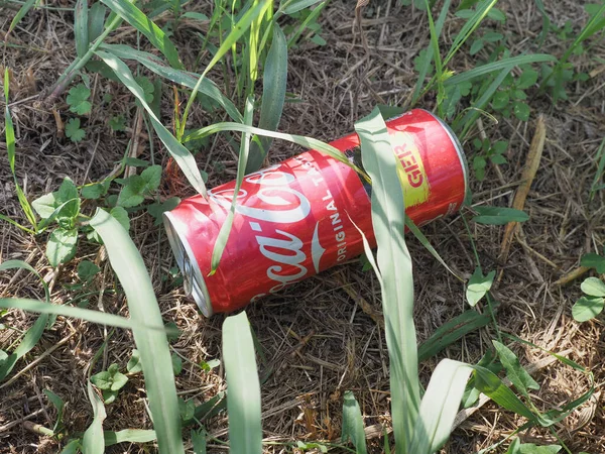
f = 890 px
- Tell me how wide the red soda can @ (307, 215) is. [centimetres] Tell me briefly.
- Around 5 centimeters across.
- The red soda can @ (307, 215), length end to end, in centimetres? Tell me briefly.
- Approximately 14 centimeters.
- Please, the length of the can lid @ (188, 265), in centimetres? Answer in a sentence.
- My estimate is 5 centimeters.
